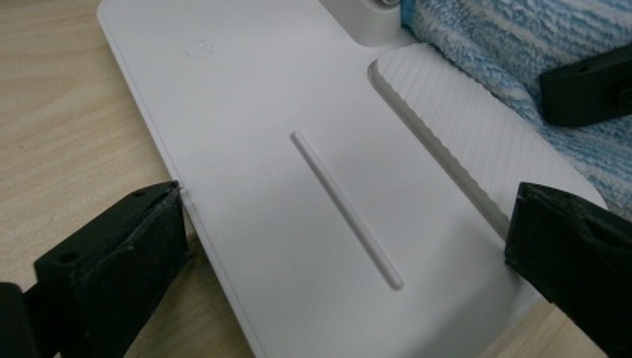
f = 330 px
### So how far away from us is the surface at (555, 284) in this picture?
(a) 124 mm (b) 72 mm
(b)

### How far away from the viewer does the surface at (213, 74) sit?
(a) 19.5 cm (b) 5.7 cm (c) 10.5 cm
(c)

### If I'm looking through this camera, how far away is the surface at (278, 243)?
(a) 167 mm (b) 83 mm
(b)

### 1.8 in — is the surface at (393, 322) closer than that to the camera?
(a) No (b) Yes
(a)

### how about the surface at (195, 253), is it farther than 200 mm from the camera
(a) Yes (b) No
(b)

